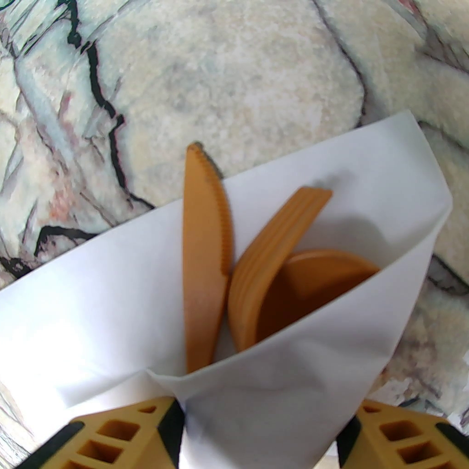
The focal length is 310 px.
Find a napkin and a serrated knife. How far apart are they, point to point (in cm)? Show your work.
Napkin: at (112, 311), depth ≈ 8.8 cm
Serrated knife: at (206, 257), depth ≈ 8.3 cm
Offset in the image plane ≈ 3.7 cm
Depth offset = 8.8 - 8.3 = 0.5 cm
Distance = sqrt(offset in the image plane^2 + depth offset^2) = sqrt(3.7^2 + 0.5^2) = 3.7 cm
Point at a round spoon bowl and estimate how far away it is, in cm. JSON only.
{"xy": [318, 280], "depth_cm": 7.3}
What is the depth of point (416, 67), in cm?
8.0
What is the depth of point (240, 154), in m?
0.084
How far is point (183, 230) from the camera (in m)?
0.084
